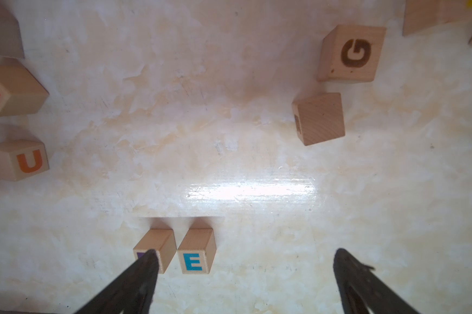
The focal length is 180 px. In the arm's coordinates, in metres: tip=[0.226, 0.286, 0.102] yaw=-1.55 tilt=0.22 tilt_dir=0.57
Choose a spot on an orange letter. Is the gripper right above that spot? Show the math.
Orange letter: at (26, 169)
Where the gripper would land: (255, 184)
Error right in the image ≈ -0.228 m
Error up in the image ≈ 0.013 m
Image right, in the arm's axes = (cos(yaw), sin(yaw)) = (cos(-1.55), sin(-1.55)) = (0.021, -1.000)
Image up, in the arm's axes = (-sin(yaw), cos(yaw)) = (1.000, 0.021)
Move = error right × image right + error up × image up = -0.228 × (0.021, -1.000) + 0.013 × (1.000, 0.021) = (0.008, 0.228) m
New position = tip + move = (0.226, 0.286) + (0.008, 0.228) = (0.234, 0.514) m
Length of the move = √(0.008² + 0.228²) = 0.228 m
Lined up (within 0.02 m)? 0.228 ≥ 0.02, so no
